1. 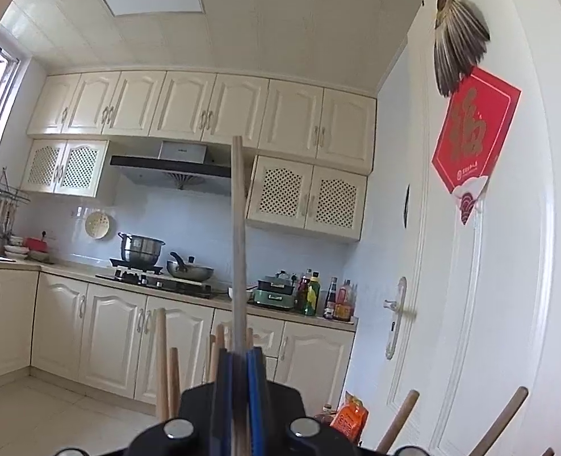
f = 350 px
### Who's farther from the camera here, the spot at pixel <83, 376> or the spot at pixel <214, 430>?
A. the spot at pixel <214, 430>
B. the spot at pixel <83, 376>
B. the spot at pixel <83, 376>

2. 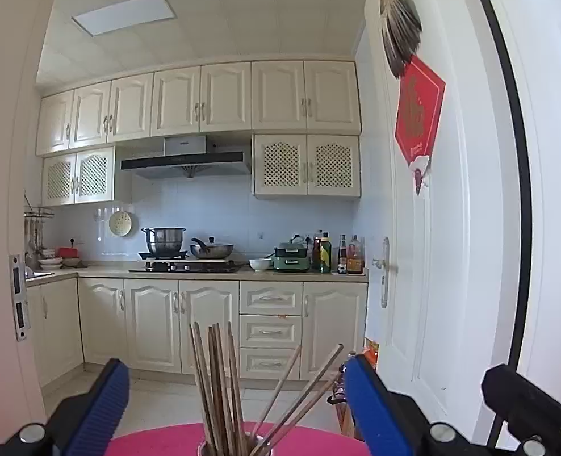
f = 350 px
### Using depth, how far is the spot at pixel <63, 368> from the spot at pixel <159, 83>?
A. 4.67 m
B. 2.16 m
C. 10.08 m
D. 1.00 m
B. 2.16 m

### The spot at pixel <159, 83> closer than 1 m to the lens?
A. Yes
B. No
B. No

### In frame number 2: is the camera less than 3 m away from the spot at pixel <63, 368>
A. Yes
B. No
A. Yes

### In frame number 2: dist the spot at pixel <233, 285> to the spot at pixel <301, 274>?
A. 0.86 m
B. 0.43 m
B. 0.43 m

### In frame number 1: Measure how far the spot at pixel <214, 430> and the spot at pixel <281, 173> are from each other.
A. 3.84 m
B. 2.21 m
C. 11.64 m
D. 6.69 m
B. 2.21 m

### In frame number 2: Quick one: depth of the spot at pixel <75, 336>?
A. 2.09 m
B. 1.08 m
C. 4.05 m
A. 2.09 m

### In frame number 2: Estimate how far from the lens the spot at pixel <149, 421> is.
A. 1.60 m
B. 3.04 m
A. 1.60 m

